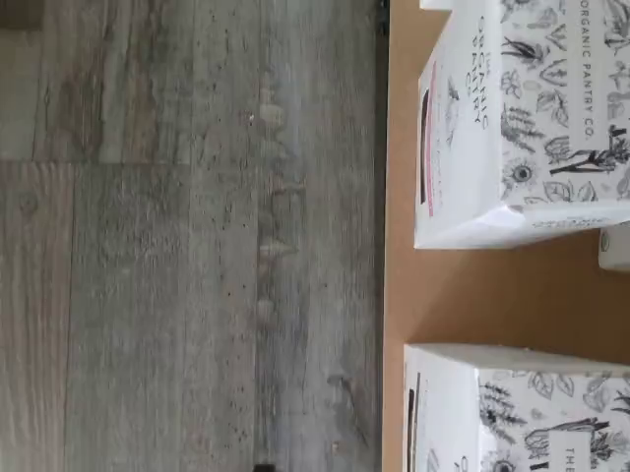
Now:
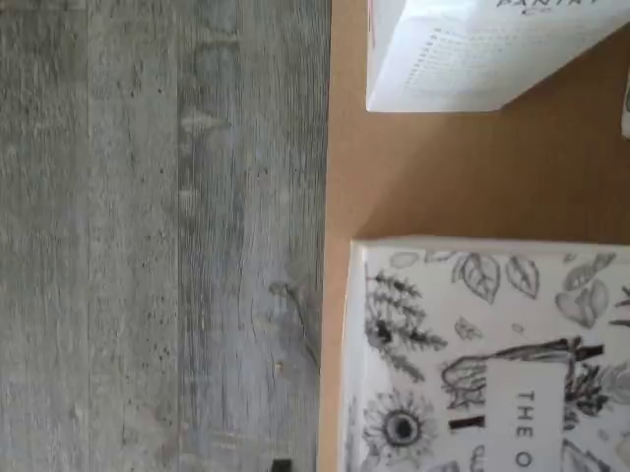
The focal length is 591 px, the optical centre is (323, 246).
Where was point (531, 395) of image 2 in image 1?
[572, 450]
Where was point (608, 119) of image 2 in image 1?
[589, 256]
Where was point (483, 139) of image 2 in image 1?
[500, 269]
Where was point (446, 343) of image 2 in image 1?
[526, 422]
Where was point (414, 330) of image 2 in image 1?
[508, 415]
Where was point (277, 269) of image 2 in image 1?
[334, 364]
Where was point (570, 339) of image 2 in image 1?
[591, 418]
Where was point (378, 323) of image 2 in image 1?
[488, 411]
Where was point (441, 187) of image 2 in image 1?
[470, 304]
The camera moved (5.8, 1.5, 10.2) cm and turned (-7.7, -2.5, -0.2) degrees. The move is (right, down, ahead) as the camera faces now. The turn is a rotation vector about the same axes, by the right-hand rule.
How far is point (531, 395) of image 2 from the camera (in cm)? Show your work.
In image 1: (572, 450)
Lens distortion: small
Corrected for the turn = (572, 450) rotated by (7.7, 2.5, 0.2) degrees = (593, 368)
Disparity in x = 593 - 531 = 62 px
Pixels from centre = 593 - 323 = 270 px
Depth = (focal length * move right - pixels from centre * move ahead) / disparity = (591 * 5.8 - 270 * 10.2) / 62 = (3427.8 - 2754) / 62 = 673.8 / 62 = 10.9 cm
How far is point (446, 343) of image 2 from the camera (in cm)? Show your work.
In image 1: (526, 422)
Lens distortion: small
Corrected for the turn = (526, 422) rotated by (7.7, 2.5, 0.2) degrees = (548, 341)
Disparity in x = 548 - 446 = 102 px
Pixels from centre = 548 - 323 = 225 px
Depth = (focal length * move right - pixels from centre * move ahead) / disparity = (591 * 5.8 - 225 * 10.2) / 102 = (3427.8 - 2295) / 102 = 1132.8 / 102 = 11.1 cm
